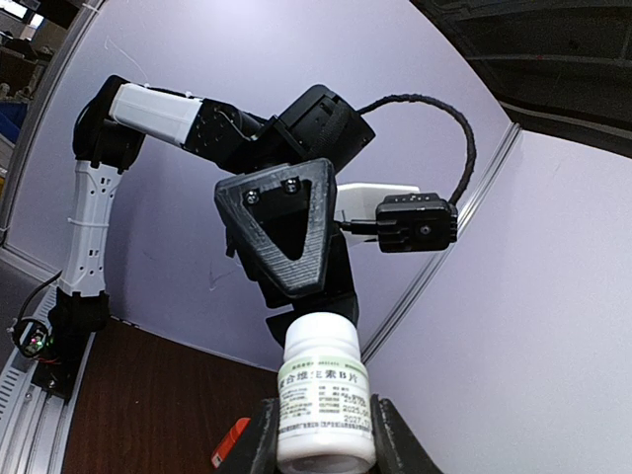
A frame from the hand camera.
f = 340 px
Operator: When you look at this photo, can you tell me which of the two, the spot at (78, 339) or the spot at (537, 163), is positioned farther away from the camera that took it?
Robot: The spot at (537, 163).
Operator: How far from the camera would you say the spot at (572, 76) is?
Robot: 229.5 cm.
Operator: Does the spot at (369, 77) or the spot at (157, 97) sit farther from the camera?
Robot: The spot at (369, 77).
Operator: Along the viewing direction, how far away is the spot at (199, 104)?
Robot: 31.0 cm.
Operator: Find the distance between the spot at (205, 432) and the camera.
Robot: 50.1 cm.
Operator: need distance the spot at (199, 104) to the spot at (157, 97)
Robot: 7.3 cm.
